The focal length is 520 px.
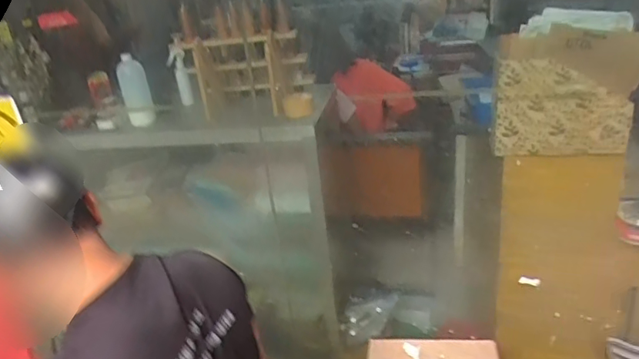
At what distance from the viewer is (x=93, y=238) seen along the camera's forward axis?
703mm

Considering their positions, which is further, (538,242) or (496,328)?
(496,328)

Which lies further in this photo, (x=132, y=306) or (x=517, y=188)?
(x=517, y=188)

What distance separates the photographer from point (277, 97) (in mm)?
1336

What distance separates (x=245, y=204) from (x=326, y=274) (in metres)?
0.343

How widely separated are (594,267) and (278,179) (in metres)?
0.834

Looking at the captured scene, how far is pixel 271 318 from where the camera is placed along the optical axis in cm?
174.0

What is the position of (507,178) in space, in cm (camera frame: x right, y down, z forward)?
(45.5, -0.3, 125.0)

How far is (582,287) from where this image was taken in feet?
4.346

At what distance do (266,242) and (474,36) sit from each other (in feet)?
3.443

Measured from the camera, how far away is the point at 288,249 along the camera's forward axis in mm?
1586

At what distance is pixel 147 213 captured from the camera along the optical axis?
163.1 centimetres

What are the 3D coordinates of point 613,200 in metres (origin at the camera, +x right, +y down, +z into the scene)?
(0.696, 0.050, 1.225)

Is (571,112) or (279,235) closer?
(571,112)

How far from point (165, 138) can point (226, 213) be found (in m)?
0.287

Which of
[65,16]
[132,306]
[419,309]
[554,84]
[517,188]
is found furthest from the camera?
[419,309]

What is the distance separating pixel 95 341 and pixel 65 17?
1.111 meters

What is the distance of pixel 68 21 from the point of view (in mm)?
1386

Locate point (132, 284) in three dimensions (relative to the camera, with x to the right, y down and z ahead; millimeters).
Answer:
(-237, 133, 653)

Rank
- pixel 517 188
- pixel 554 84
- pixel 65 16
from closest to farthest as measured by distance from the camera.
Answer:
pixel 554 84 < pixel 517 188 < pixel 65 16

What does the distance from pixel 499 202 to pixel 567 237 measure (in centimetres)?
18.4

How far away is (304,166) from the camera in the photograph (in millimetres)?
1390

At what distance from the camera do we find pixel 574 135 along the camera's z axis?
1.141 meters
